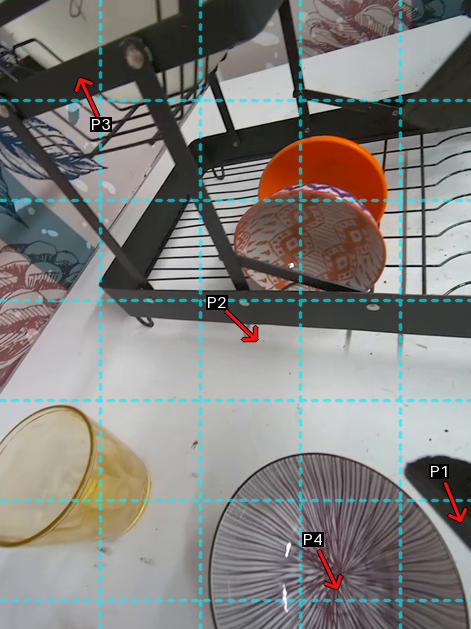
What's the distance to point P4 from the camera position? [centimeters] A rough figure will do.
The camera is 22 cm from point P4.

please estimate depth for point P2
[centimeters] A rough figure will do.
Point P2 sits about 34 cm away.

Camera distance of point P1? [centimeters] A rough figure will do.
Roughly 8 cm.

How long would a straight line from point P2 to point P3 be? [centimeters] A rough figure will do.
About 24 cm, straight-line.

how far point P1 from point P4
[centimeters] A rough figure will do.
I get 18 cm.

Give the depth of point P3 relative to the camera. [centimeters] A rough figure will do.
It's about 17 cm away.

